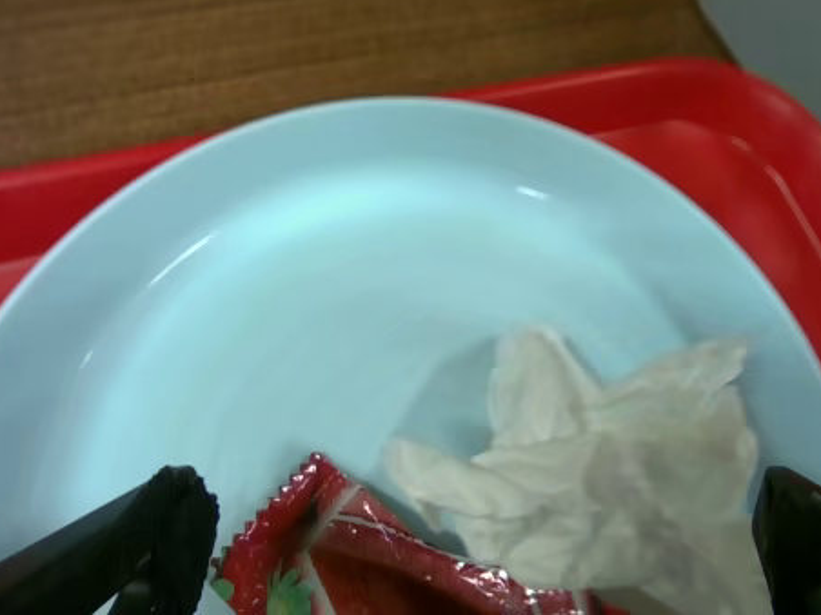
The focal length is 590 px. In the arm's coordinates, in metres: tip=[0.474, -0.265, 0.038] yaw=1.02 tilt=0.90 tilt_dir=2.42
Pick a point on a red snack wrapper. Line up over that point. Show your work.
Red snack wrapper: at (326, 557)
Where the gripper would land: (457, 506)
Error right in the image ≈ -0.023 m
Error up in the image ≈ -0.010 m
Image right, in the arm's axes = (cos(yaw), sin(yaw)) = (cos(1.02), sin(1.02)) = (0.523, 0.852)
Image up, in the arm's axes = (-sin(yaw), cos(yaw)) = (-0.852, 0.523)
Move = error right × image right + error up × image up = -0.023 × (0.523, 0.852) + (-0.010) × (-0.852, 0.523) = (-0.004, -0.025) m
New position = tip + move = (0.474, -0.265) + (-0.004, -0.025) = (0.470, -0.290) m
Length of the move = √((-0.004)² + (-0.025)²) = 0.025 m
Lined up before moving (within 0.02 m)? 0.025 ≥ 0.02, so no
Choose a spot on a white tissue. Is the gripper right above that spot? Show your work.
White tissue: at (596, 503)
Where the gripper would land: (457, 506)
Error right in the image ≈ 0.026 m
Error up in the image ≈ 0.001 m
Image right, in the arm's axes = (cos(yaw), sin(yaw)) = (cos(1.02), sin(1.02)) = (0.523, 0.852)
Image up, in the arm's axes = (-sin(yaw), cos(yaw)) = (-0.852, 0.523)
Move = error right × image right + error up × image up = 0.026 × (0.523, 0.852) + 0.001 × (-0.852, 0.523) = (0.013, 0.023) m
New position = tip + move = (0.474, -0.265) + (0.013, 0.023) = (0.487, -0.242) m
Length of the move = √(0.013² + 0.023²) = 0.026 m
Lined up (within 0.02 m)? 0.026 ≥ 0.02, so no
